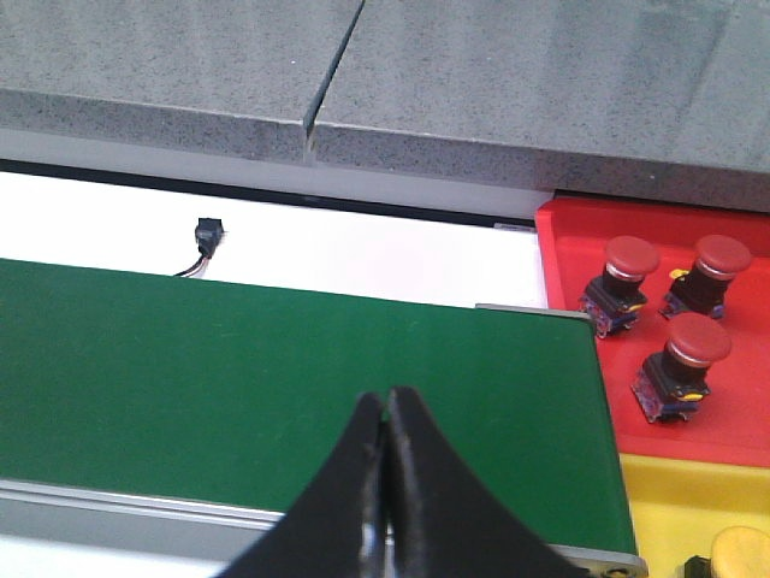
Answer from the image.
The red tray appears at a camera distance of 40.8 cm.
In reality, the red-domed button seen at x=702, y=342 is 3.6 cm wide.
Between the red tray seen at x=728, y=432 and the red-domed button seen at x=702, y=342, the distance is 8.8 cm.
